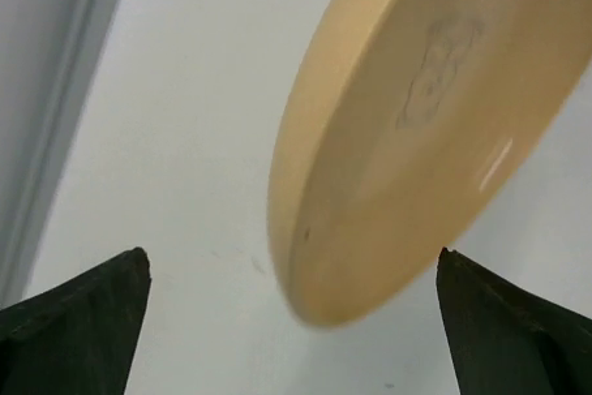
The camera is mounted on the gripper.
Where's the orange plate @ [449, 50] relative to the claw, left or right?
=> right
How much farther forward along the tool axis is the orange plate than the fingertips?
=> approx. 80 millimetres
